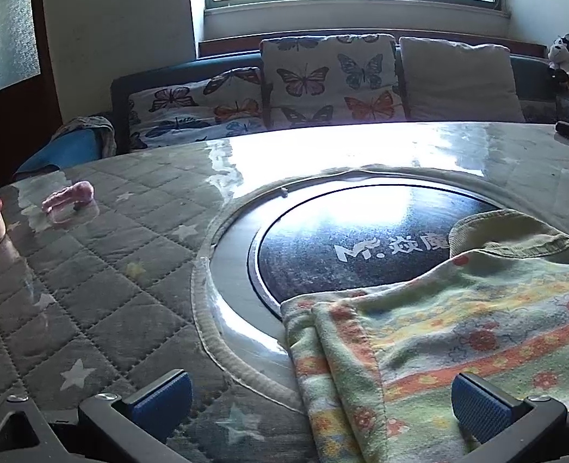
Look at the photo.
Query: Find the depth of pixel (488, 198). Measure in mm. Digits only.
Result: 352
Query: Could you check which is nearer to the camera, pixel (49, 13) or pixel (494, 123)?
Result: pixel (494, 123)
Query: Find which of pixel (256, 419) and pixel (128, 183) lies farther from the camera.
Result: pixel (128, 183)
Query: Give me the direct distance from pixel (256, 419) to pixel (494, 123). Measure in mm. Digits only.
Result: 618
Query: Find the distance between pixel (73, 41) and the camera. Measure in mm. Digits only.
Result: 1709
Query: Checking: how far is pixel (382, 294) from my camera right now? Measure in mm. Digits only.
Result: 223
